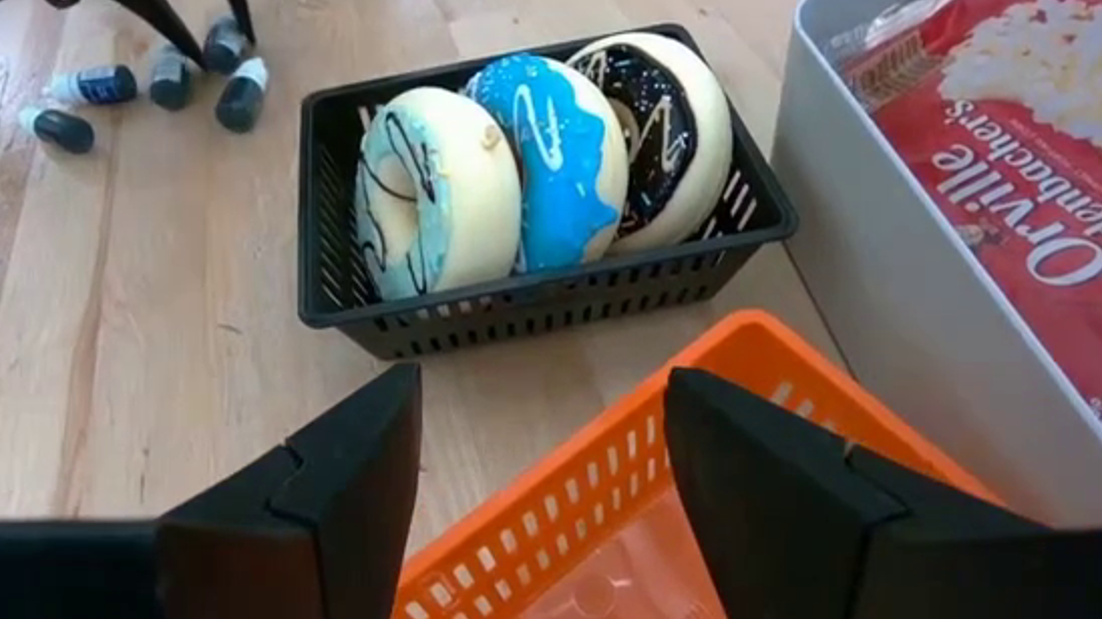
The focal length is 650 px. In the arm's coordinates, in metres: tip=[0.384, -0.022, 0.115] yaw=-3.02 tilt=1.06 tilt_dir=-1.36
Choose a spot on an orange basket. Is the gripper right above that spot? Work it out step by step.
Orange basket: pixel (570, 557)
Going straight down, the gripper lands at: (566, 547)
Gap right in the image ≈ 0.000 m
Gap up in the image ≈ 0.002 m
Image right, in the arm's axes = (cos(yaw), sin(yaw)) = (cos(-3.02), sin(-3.02)) = (-0.993, -0.121)
Image up, in the arm's axes = (-sin(yaw), cos(yaw)) = (0.121, -0.993)
Move = gap right · image right + gap up · image up = 0.000 · (-0.993, -0.121) + 0.002 · (0.121, -0.993) = (0.000, -0.002) m
New position = tip + move = (0.384, -0.022) + (0.000, -0.002) = (0.384, -0.024) m
Length of the move = √(0.000² + (-0.002)²) = 0.002 m
Lined up (within 0.02 m)? 0.002 < 0.02, so yes
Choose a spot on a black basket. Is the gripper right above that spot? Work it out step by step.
Black basket: pixel (529, 304)
Going straight down, the gripper lands at: (566, 547)
Gap right in the image ≈ -0.005 m
Gap up in the image ≈ 0.071 m
Image right, in the arm's axes = (cos(yaw), sin(yaw)) = (cos(-3.02), sin(-3.02)) = (-0.993, -0.121)
Image up, in the arm's axes = (-sin(yaw), cos(yaw)) = (0.121, -0.993)
Move = gap right · image right + gap up · image up = -0.005 · (-0.993, -0.121) + 0.071 · (0.121, -0.993) = (0.014, -0.070) m
New position = tip + move = (0.384, -0.022) + (0.014, -0.070) = (0.398, -0.092) m
Length of the move = √(0.014² + (-0.070)²) = 0.071 m
Lined up (within 0.02 m)? 0.071 ≥ 0.02, so no
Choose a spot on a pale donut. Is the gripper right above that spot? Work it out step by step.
Pale donut: pixel (437, 185)
Going straight down, the gripper lands at: (566, 547)
Gap right in the image ≈ -0.029 m
Gap up in the image ≈ 0.090 m
Image right, in the arm's axes = (cos(yaw), sin(yaw)) = (cos(-3.02), sin(-3.02)) = (-0.993, -0.121)
Image up, in the arm's axes = (-sin(yaw), cos(yaw)) = (0.121, -0.993)
Move = gap right · image right + gap up · image up = -0.029 · (-0.993, -0.121) + 0.090 · (0.121, -0.993) = (0.040, -0.086) m
New position = tip + move = (0.384, -0.022) + (0.040, -0.086) = (0.424, -0.108) m
Length of the move = √(0.040² + (-0.086)²) = 0.095 m
Lined up (within 0.02 m)? 0.095 ≥ 0.02, so no
